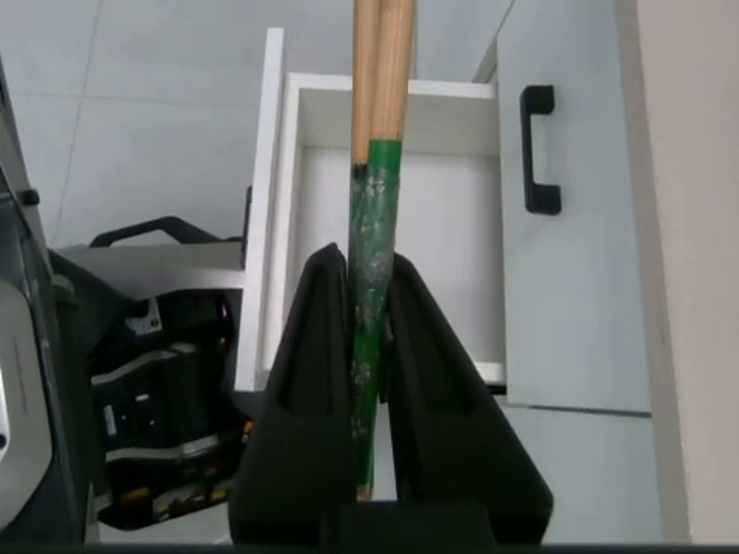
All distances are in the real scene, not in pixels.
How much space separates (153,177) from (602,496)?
1.044 metres

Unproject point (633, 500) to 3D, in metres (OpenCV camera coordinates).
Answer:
(0.131, 0.112, 0.258)

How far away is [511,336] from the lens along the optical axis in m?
0.446

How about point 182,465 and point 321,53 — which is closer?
point 182,465

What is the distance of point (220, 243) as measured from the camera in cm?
80.7

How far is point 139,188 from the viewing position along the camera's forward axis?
41.57 inches

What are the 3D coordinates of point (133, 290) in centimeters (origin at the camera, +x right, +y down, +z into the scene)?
(-37.5, 2.1, 75.2)

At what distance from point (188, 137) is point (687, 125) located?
3.370ft

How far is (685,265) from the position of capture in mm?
235

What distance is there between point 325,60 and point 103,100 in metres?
0.528

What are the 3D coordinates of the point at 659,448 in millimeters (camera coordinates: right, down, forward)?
(124, 74, 224)

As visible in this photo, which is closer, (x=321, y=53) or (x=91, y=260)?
(x=91, y=260)

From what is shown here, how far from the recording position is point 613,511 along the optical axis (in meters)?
0.277

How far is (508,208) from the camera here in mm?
471

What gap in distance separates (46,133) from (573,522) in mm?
1272

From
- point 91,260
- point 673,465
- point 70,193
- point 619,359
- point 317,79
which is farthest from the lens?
point 70,193

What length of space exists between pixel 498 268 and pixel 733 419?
439mm

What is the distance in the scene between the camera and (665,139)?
0.817 ft

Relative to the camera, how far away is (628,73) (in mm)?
265

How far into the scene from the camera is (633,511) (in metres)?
0.258

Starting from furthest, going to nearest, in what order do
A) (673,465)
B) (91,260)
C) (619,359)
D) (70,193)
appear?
(70,193) → (91,260) → (619,359) → (673,465)

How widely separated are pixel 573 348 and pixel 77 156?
1.139 metres

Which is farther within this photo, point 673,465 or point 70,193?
point 70,193
